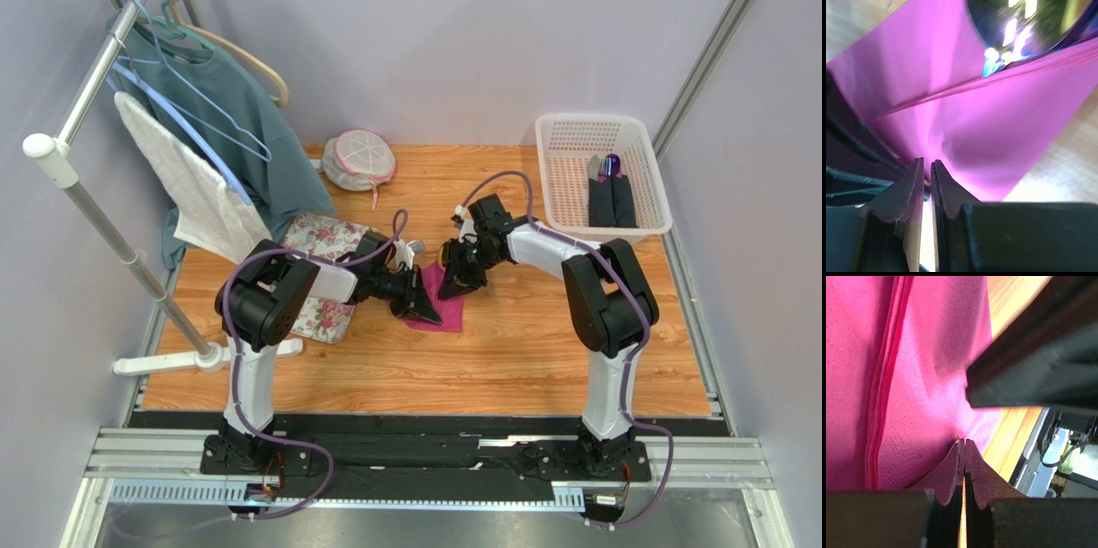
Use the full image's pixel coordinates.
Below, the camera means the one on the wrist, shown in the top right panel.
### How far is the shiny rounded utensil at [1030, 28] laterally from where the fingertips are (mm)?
40mm right

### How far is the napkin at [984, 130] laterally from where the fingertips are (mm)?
31mm right

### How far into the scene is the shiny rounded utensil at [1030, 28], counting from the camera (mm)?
94mm

